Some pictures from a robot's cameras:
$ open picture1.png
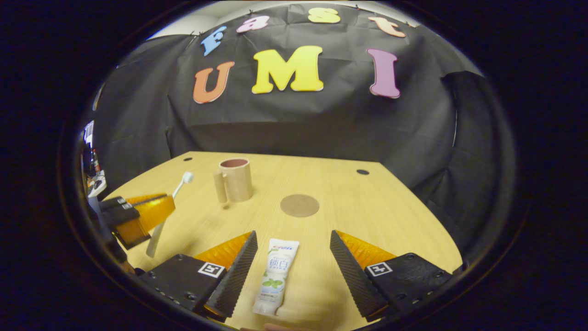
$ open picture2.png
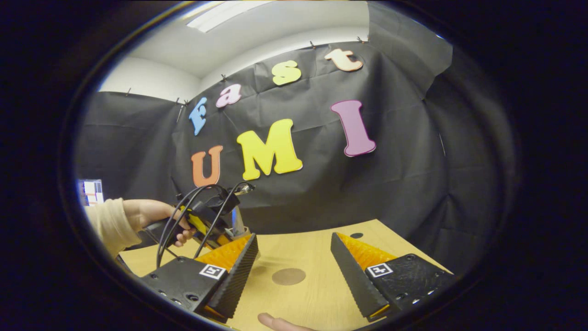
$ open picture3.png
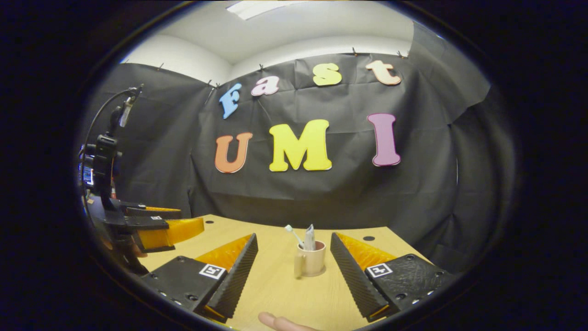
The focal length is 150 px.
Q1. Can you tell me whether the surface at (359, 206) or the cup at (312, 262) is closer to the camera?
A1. the cup at (312, 262)

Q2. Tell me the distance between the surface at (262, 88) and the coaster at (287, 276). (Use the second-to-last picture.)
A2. approx. 114.2 cm

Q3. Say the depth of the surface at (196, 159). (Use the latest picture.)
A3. approx. 103.1 cm

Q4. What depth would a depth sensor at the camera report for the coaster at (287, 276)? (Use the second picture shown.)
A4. approx. 31.5 cm

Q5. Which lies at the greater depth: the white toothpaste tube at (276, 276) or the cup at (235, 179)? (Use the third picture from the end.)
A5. the cup

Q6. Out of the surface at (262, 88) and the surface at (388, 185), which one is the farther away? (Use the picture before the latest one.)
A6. the surface at (262, 88)

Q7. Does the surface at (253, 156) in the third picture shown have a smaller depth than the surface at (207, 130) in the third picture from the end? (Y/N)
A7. N

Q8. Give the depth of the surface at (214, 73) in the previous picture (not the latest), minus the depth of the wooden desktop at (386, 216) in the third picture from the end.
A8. 135.2 cm

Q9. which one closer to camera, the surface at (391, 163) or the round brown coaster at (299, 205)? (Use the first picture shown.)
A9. the round brown coaster at (299, 205)

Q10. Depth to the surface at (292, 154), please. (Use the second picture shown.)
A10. approx. 73.5 cm

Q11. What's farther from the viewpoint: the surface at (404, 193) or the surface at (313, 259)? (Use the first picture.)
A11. the surface at (404, 193)

